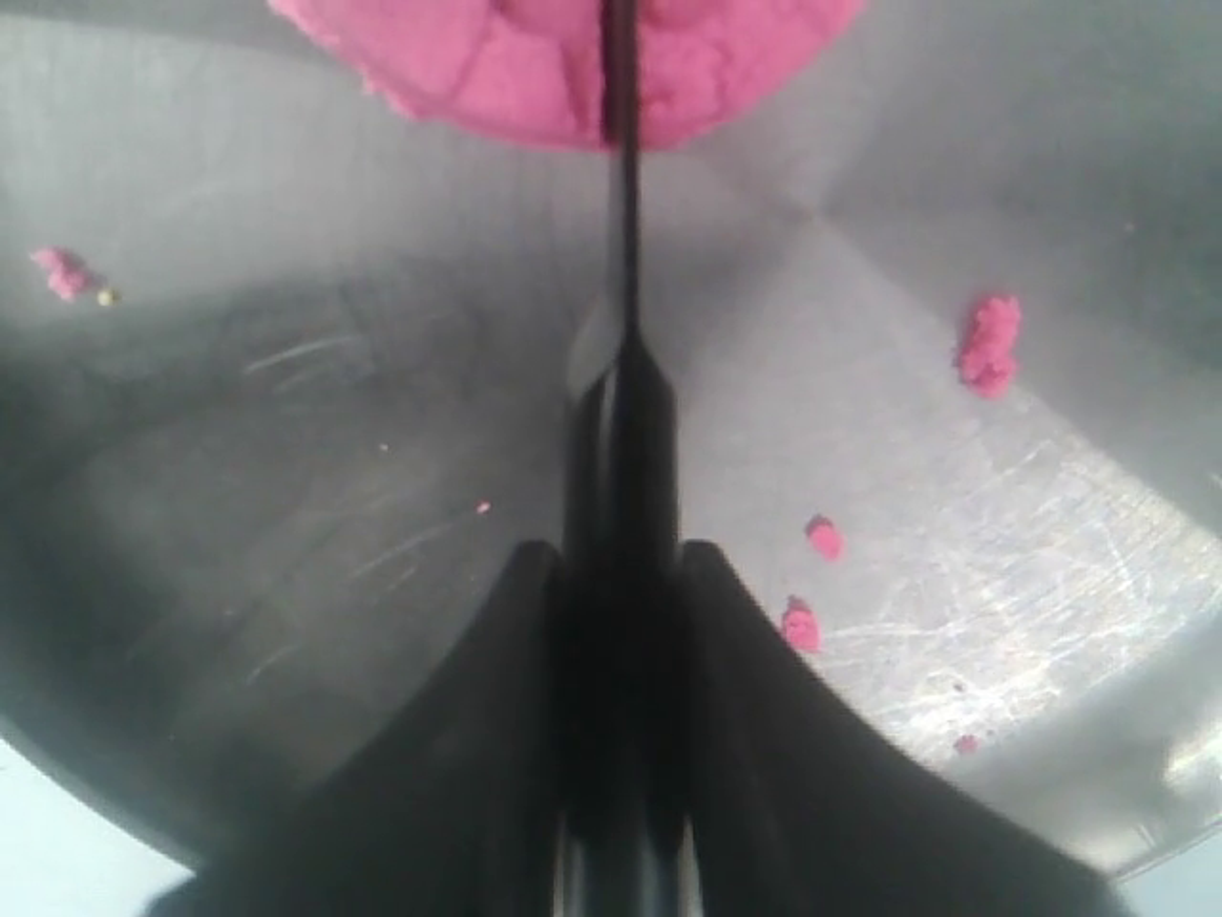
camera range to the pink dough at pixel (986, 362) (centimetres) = 13.8
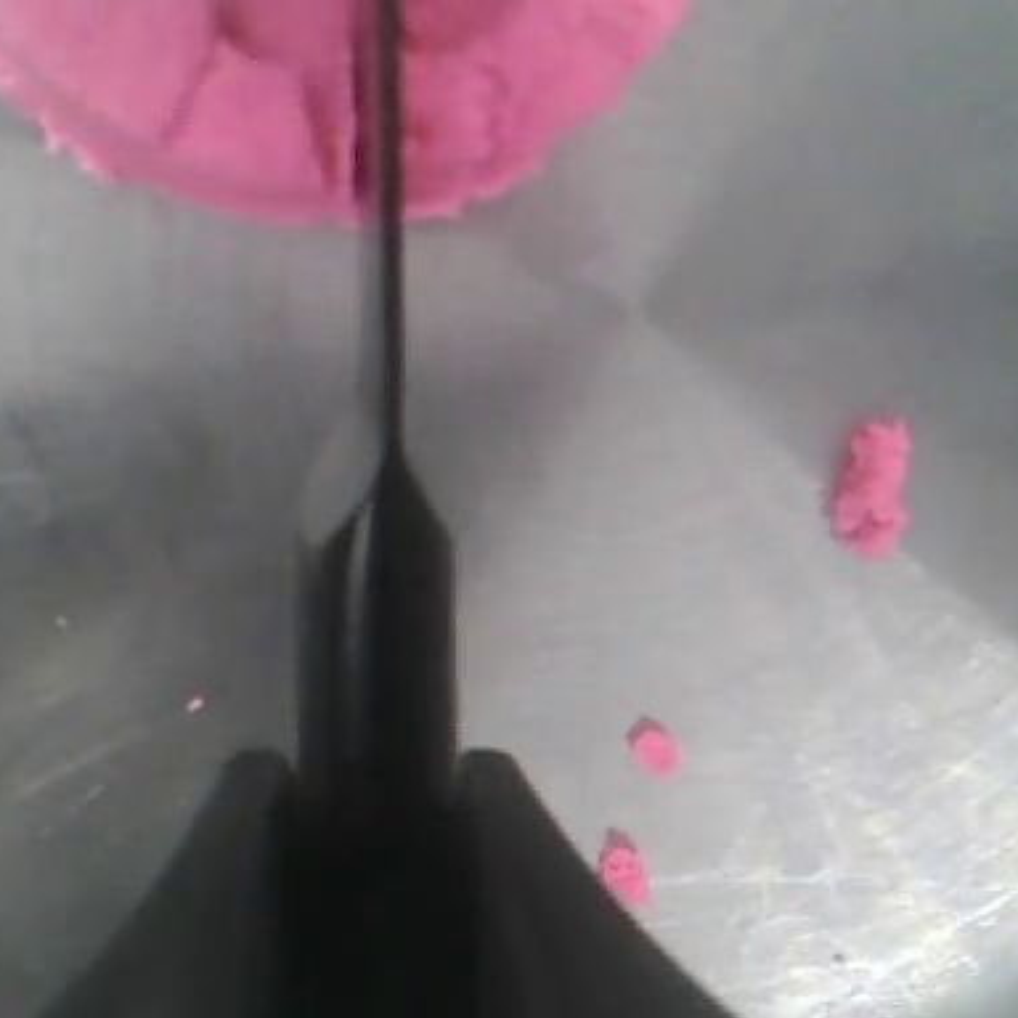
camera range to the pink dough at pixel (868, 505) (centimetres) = 14.4
